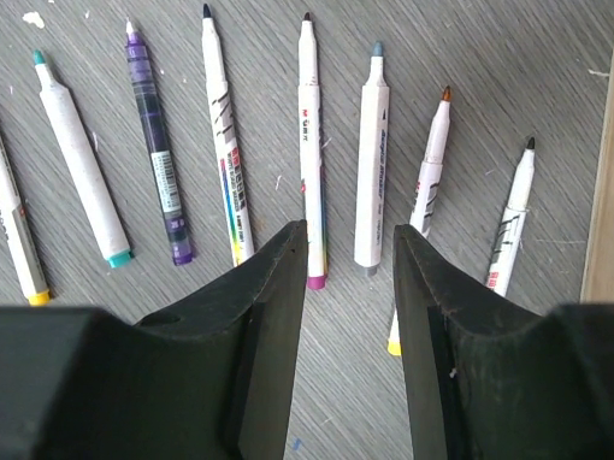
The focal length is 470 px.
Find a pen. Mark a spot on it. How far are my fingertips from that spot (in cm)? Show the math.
Where the fingertips would meet: pixel (348, 233), depth ≈ 14.9 cm
Pen: pixel (143, 87), depth ≈ 22.4 cm
Forward = object depth − fingertip depth = 22.4 − 14.9 = 7.5 cm
Right of the fingertips ≈ -9.9 cm
Down from the fingertips ≈ -6.0 cm
Distance = √(forward² + right² + down²) = √(7.5² + (-9.9)² + (-6.0)²) = 13.8 cm
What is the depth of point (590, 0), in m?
0.213
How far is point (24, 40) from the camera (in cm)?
23.0
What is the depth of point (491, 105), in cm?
22.3
